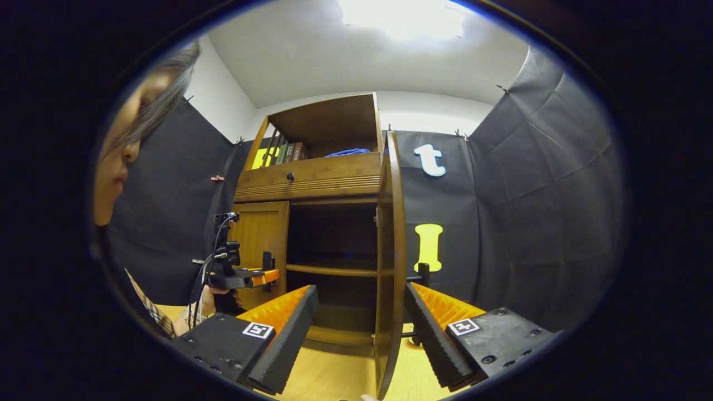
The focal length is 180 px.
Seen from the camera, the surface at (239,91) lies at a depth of 1571 millimeters.
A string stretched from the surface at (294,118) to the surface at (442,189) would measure 977 millimeters.
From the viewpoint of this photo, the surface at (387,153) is 204 millimeters away.
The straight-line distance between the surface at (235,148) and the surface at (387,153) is 1569 millimeters.
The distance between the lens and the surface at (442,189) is 1016 millimeters.
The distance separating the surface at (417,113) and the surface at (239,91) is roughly 2411 millimeters.
